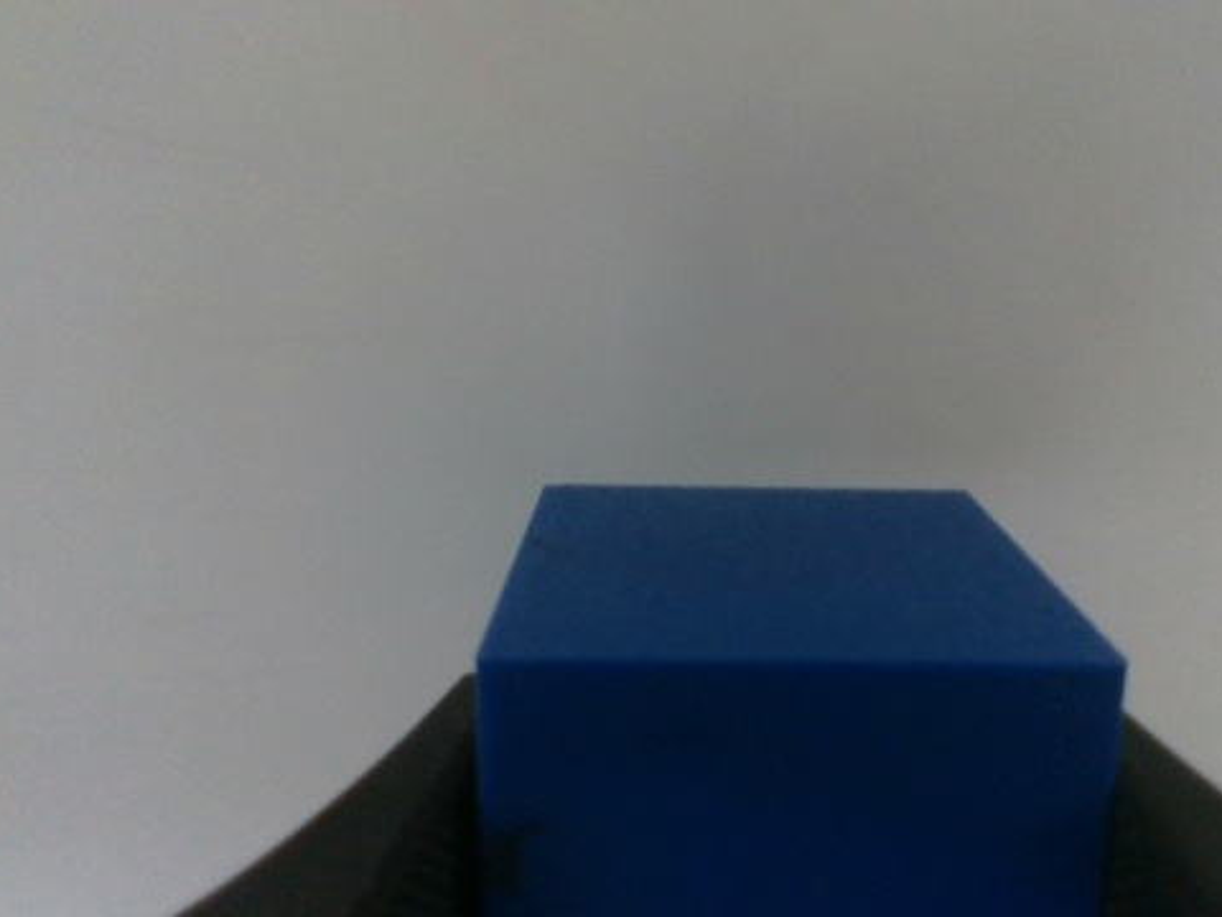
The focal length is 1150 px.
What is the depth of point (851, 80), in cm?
19.3
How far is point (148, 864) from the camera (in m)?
0.21
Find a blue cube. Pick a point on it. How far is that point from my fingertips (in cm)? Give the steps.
Where the fingertips would meet: pixel (773, 763), depth ~ 11.9 cm
Blue cube: pixel (798, 701), depth ~ 10.2 cm
Forward = object depth - fingertip depth = 10.2 - 11.9 = -1.7 cm
Right of the fingertips ~ 0.1 cm
Down from the fingertips ~ -1.0 cm
Straight-line distance = sqrt(forward**2 + right**2 + down**2) = sqrt((-1.7)**2 + 0.1**2 + (-1.0)**2) = 2.0 cm
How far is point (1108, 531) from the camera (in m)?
0.21
